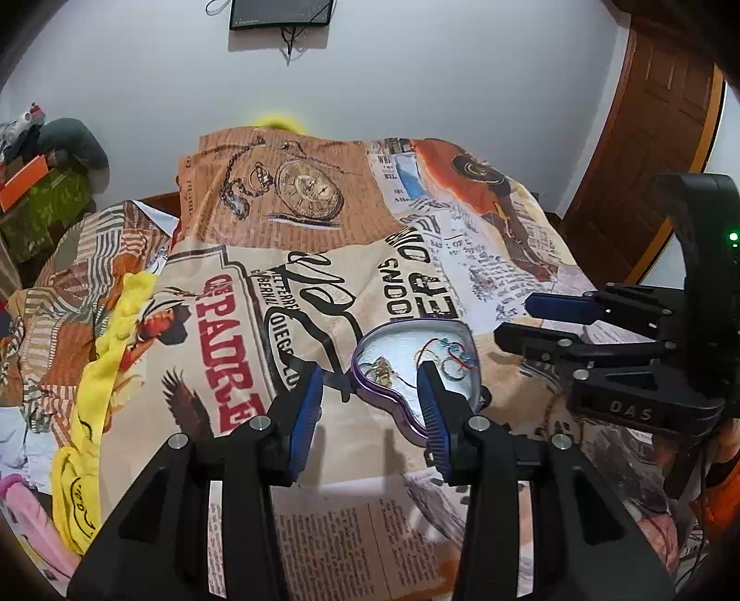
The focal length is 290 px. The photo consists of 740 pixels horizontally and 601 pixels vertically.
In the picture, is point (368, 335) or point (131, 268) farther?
point (131, 268)

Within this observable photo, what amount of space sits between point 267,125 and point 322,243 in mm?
997

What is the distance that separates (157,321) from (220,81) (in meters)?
1.198

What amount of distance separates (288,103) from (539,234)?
1.117 metres

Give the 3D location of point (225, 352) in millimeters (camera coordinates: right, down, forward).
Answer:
(-114, 42, 200)

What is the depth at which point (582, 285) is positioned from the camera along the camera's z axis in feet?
1.152

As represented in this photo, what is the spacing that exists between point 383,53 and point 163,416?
1.394m

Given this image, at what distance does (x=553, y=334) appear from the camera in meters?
0.128

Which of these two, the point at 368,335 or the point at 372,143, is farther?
the point at 372,143

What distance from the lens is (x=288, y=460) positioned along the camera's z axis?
0.068 m

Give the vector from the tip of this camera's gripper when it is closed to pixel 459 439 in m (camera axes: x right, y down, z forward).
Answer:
(0.027, 0.007, -0.056)

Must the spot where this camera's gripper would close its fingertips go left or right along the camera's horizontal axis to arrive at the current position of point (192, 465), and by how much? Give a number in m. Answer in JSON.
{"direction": "left", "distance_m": 0.050}

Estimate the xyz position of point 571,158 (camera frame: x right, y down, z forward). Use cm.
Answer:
(147.6, -102.6, 150.9)

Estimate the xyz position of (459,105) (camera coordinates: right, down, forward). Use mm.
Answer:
(455, -984, 1155)

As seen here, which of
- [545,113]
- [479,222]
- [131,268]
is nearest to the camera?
[479,222]

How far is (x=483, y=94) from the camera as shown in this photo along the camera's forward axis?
3.664 feet

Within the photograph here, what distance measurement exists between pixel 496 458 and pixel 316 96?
4.421ft

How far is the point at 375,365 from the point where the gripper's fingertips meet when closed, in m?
0.077

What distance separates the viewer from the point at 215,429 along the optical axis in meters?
0.164

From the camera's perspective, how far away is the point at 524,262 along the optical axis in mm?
413

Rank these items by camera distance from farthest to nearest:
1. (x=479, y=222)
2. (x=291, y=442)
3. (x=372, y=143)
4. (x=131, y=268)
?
(x=372, y=143)
(x=131, y=268)
(x=479, y=222)
(x=291, y=442)

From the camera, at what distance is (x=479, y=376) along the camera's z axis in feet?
0.656

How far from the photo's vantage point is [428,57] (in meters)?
0.936

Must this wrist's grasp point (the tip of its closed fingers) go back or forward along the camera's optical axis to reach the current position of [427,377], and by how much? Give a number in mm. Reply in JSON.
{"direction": "back", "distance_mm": 23}

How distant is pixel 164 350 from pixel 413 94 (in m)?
1.397

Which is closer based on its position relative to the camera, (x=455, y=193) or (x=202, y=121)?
(x=455, y=193)

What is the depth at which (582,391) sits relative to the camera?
0.086 meters
